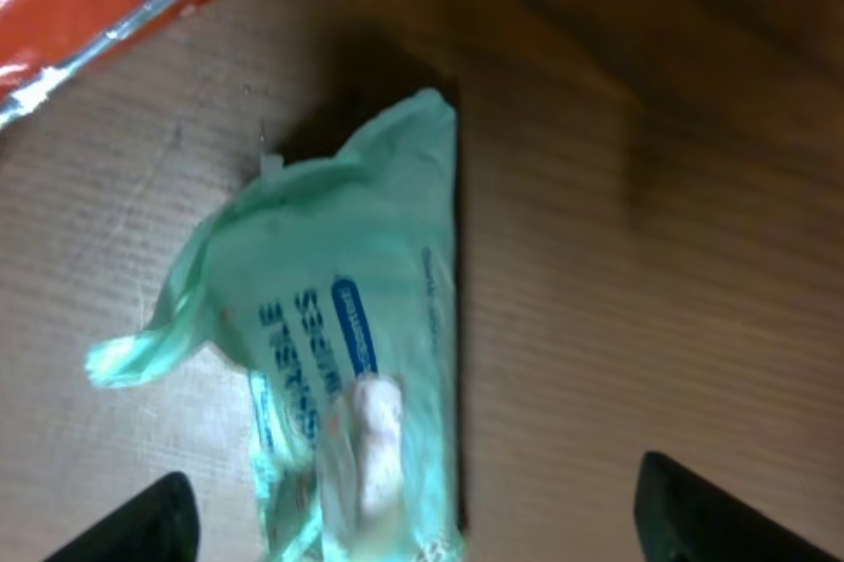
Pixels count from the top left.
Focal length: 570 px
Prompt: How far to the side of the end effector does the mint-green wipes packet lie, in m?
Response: 0.015 meters to the left

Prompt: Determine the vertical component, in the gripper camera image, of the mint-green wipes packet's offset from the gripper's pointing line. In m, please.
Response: 0.037 meters up

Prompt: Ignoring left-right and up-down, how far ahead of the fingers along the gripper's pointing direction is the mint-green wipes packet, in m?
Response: 0.013 meters

